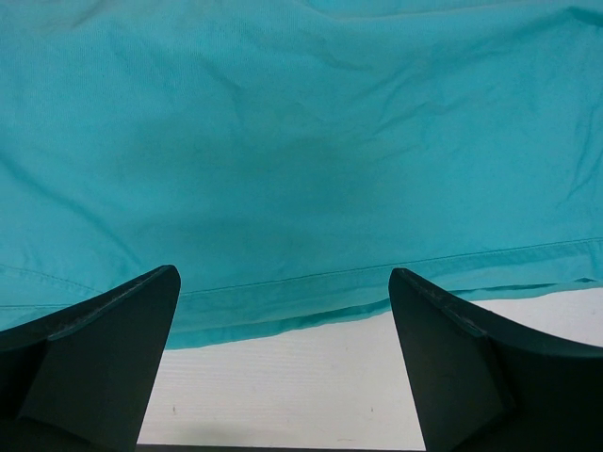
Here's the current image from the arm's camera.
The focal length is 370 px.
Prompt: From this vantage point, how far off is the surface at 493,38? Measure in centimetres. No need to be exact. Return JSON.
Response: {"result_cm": 23}

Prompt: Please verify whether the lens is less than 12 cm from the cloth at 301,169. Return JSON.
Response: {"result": false}

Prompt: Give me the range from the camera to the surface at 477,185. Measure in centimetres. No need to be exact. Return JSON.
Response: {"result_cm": 25}

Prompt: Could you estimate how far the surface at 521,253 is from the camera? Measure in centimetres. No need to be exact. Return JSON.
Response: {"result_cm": 27}

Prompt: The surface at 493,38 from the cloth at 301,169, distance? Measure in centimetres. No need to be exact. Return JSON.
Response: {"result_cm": 15}

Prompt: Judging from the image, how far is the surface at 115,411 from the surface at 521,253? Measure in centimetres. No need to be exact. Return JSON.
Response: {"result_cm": 28}

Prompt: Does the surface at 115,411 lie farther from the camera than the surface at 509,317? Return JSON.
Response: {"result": false}

